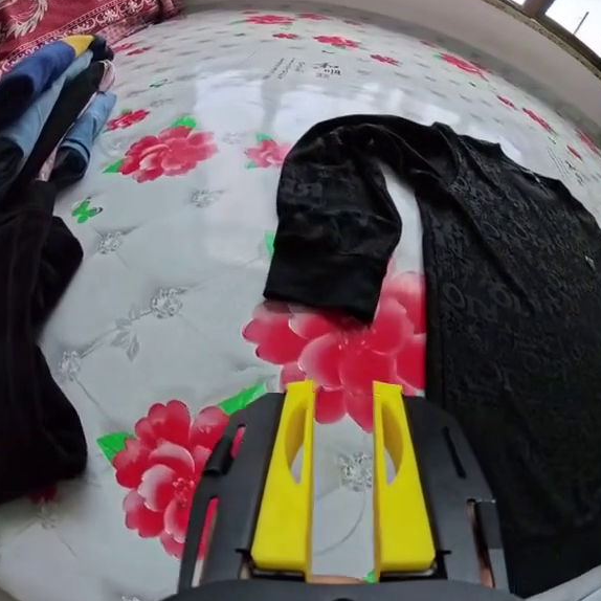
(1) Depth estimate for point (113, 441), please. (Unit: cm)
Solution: Maybe 20 cm.
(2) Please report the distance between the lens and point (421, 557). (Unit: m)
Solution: Close to 0.04 m.
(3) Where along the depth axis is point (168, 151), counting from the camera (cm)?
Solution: 38 cm.
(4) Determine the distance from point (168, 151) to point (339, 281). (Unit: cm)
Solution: approx 32 cm
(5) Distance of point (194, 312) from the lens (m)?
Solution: The depth is 0.26 m.
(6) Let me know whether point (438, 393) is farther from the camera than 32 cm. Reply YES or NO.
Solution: NO.
